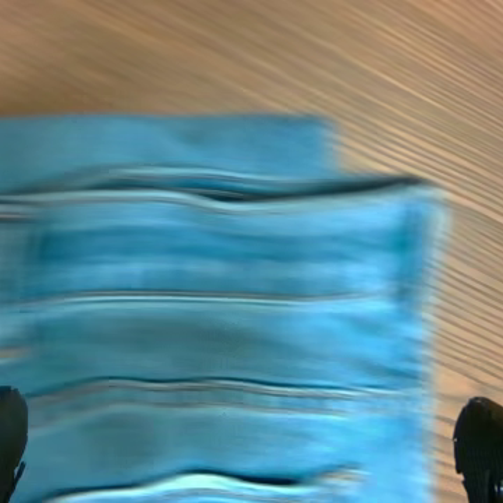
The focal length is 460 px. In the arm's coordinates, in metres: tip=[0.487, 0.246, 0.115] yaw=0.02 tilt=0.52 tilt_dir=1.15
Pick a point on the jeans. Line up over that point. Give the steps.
Jeans: at (166, 278)
Going straight down, the gripper lands at: (180, 327)
Error right in the picture ≈ -0.007 m
Error up in the picture ≈ 0.023 m
Picture right, in the arm's axes = (cos(yaw), sin(yaw)) = (cos(0.02), sin(0.02)) = (1.000, 0.020)
Picture up, in the arm's axes = (-sin(yaw), cos(yaw)) = (-0.020, 1.000)
Move = error right × picture right + error up × picture up = -0.007 × (1.000, 0.020) + 0.023 × (-0.020, 1.000) = (-0.007, 0.023) m
Target = tip + move = (0.487, 0.246) + (-0.007, 0.023) = (0.480, 0.269) m
Length of the move = √((-0.007)² + 0.023²) = 0.024 m
Lined up to begin with (within 0.02 m)? 0.024 ≥ 0.02, so no
